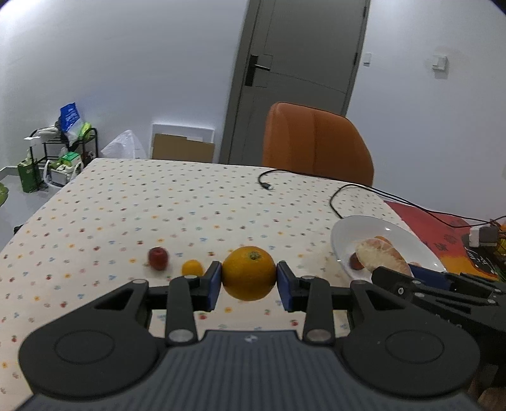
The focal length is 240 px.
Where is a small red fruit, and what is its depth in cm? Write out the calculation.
Location: (158, 258)
Edges: (157, 271), (158, 246)
Apparent size = √((158 - 157)² + (271 - 246)²) = 25 px
Real size ≈ 2.6 cm
Distance = focal length · real size / apparent size = 240 · 2.6 / 25 = 25.0 cm
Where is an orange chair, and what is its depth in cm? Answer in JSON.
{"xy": [316, 142], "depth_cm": 72.0}
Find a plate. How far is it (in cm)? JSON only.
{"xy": [364, 220], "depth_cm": 34.3}
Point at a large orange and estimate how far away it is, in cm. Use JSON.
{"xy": [249, 273], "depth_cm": 13.4}
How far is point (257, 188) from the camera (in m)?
0.455
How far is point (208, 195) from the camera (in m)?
0.393
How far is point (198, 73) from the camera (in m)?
1.380
